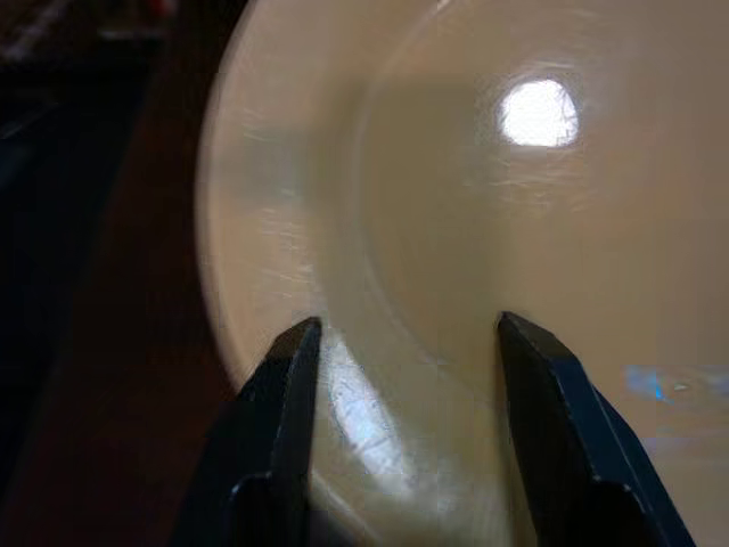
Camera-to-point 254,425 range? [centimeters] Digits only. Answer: 7.3
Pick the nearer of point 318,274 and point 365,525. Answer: point 365,525
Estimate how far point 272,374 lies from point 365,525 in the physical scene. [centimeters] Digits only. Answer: 3.4
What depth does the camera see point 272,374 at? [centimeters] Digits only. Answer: 8.3
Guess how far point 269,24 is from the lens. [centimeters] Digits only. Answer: 10.7
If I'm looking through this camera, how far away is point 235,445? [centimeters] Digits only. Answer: 7.0
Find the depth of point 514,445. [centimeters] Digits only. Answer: 9.8
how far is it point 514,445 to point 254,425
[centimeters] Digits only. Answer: 5.6
